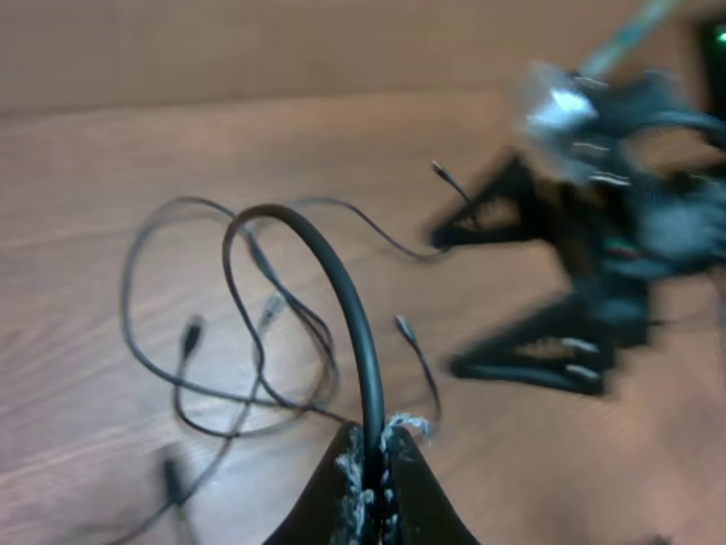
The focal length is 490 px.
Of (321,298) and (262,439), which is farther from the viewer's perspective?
(321,298)

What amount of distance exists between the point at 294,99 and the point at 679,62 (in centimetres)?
69.3

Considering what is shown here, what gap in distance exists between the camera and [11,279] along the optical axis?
501 millimetres

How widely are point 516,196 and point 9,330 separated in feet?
1.59

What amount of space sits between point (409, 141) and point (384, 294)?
264 millimetres

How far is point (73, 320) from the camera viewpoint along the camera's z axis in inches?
19.92

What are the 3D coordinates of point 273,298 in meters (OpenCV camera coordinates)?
(-0.105, 0.031, 0.586)

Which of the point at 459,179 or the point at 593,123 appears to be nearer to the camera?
the point at 593,123

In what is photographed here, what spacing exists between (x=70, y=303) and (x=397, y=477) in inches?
21.05

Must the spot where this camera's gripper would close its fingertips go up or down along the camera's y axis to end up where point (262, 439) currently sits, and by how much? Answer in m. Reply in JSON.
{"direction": "down", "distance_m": 0.142}

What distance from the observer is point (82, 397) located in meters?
0.48

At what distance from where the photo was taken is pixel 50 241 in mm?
528

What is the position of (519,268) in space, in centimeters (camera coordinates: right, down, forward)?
(23.7, -0.6, 73.4)

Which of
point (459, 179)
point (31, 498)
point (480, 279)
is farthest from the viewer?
point (459, 179)

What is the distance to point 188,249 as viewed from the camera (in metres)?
0.57

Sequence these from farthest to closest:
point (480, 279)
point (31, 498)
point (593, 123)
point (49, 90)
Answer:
point (480, 279) → point (49, 90) → point (31, 498) → point (593, 123)

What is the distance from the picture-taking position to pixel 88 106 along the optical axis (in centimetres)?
60.0

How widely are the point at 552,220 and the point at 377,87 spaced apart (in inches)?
21.37

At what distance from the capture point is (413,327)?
634 millimetres

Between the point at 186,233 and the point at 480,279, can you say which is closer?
the point at 186,233

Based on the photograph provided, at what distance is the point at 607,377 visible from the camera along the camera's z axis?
22.5 centimetres

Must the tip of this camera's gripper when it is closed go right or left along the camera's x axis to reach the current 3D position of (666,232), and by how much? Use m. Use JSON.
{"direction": "right", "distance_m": 0.142}

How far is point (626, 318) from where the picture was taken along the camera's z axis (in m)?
0.21

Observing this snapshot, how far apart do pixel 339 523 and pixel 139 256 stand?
55.2cm

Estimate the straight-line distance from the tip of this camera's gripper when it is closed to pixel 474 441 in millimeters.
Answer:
551

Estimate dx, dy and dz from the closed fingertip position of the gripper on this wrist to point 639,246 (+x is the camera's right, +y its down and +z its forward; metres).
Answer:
(0.124, -0.046, 0.125)

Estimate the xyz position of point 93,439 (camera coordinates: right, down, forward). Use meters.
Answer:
(-0.255, 0.158, 0.471)
